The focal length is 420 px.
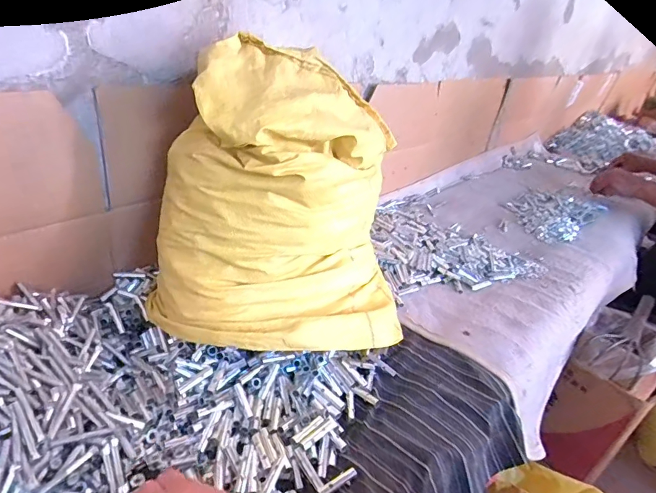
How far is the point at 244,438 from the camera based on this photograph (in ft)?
1.518

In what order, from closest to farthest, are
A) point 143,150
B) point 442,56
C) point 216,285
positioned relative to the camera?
point 216,285 → point 143,150 → point 442,56

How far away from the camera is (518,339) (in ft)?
2.195

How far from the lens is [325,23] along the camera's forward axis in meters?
0.699

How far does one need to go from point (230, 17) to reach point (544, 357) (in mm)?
717

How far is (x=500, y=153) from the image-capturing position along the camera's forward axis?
1.418m

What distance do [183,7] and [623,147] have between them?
1913 mm

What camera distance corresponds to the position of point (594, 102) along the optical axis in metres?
1.836

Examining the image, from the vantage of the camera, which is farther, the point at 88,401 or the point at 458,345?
the point at 458,345

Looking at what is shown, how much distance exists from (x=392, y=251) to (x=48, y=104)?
1.904 ft

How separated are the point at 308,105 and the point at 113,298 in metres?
0.380

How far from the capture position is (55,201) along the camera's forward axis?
1.667 ft

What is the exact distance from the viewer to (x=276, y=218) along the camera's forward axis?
490mm

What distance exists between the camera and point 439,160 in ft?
3.849

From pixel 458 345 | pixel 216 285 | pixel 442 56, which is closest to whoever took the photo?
pixel 216 285

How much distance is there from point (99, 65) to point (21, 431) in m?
0.395

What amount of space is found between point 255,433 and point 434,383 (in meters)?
0.244

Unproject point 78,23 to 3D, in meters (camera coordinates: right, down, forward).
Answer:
(-0.272, -0.243, 0.463)

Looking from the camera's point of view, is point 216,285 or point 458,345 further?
point 458,345

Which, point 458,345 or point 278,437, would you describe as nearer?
point 278,437

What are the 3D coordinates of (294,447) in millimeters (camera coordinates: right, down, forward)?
(-35, 209, 442)

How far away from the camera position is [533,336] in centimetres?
68.9

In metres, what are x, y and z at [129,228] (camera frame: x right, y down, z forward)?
(-0.281, -0.025, 0.598)
